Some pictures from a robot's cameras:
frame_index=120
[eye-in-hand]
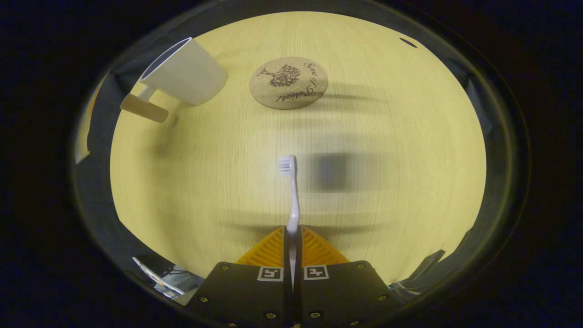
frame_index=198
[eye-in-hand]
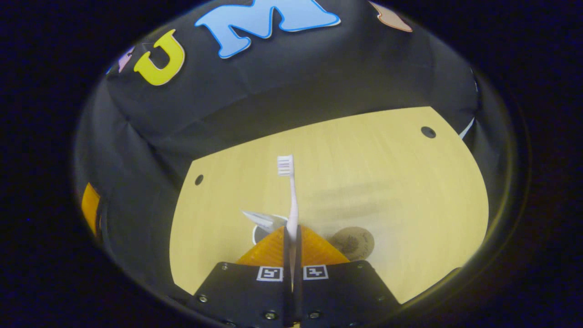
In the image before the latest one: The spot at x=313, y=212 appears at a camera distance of 13.0 cm.
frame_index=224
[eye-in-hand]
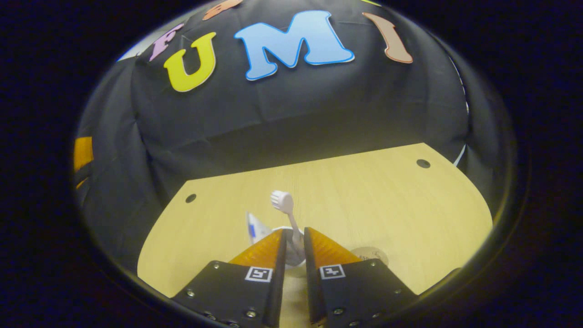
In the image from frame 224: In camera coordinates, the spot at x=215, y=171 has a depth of 60.6 cm.
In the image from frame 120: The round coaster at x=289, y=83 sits 13.2 cm from the camera.
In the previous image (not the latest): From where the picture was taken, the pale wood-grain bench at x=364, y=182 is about 30.5 cm away.
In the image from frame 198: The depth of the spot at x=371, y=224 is 24.0 cm.
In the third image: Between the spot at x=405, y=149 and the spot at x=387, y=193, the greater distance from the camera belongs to the spot at x=405, y=149.
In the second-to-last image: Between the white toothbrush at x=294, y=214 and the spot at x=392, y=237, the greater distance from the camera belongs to the spot at x=392, y=237.
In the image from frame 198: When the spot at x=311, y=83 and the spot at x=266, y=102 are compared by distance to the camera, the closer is the spot at x=311, y=83.
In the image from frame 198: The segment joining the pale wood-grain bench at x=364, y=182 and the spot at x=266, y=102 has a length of 38.6 cm.
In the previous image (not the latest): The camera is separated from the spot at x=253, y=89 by 37.2 cm.
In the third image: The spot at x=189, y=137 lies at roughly 50.5 cm from the camera.
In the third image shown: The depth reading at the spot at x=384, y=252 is 16.9 cm.
